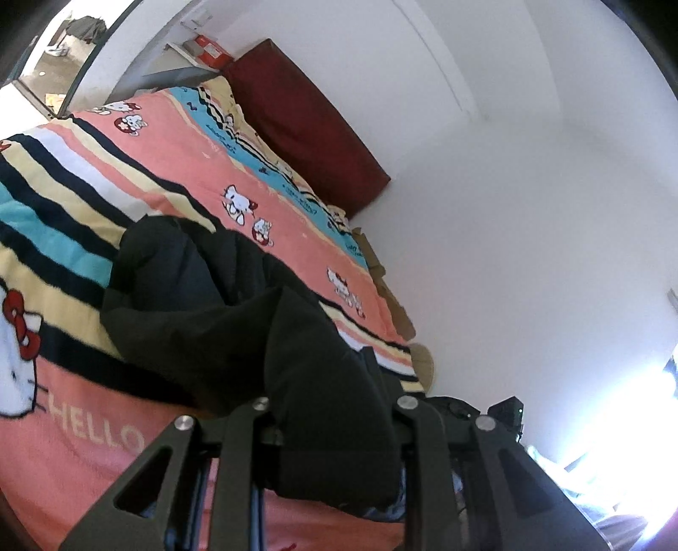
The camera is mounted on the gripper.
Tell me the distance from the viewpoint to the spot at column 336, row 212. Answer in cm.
About 178.0cm.
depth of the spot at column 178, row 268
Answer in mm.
About 255mm.
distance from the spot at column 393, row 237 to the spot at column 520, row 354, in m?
About 1.067m.
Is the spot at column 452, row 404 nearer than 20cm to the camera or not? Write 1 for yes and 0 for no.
0
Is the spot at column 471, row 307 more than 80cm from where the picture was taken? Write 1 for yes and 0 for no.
1
